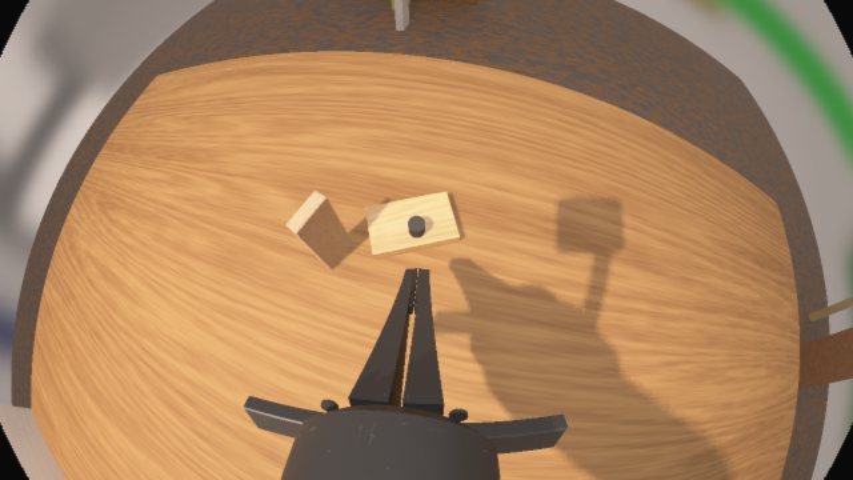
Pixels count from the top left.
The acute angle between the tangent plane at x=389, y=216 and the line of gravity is 90°.
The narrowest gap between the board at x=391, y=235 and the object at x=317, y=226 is 1.6 centimetres.
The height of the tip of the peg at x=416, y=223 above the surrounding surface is 1.3 centimetres.
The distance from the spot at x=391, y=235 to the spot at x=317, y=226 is 6.8 centimetres.
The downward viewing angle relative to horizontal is 67°.
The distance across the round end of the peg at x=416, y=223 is 1.4 centimetres.
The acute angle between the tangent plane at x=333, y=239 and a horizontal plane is 90°.
